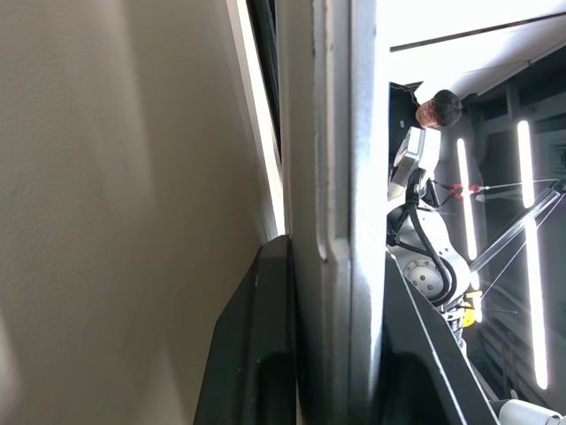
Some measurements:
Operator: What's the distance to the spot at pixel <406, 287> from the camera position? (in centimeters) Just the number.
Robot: 7.3
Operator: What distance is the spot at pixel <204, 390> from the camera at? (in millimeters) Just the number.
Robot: 57
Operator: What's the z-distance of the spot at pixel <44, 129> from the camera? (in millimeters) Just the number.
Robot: 71
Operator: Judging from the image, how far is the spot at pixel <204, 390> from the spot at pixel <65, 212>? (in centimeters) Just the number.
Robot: 4.7
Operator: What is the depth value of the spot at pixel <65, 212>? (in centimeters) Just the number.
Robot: 7.3
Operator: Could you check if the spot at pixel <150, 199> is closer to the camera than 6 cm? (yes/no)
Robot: no
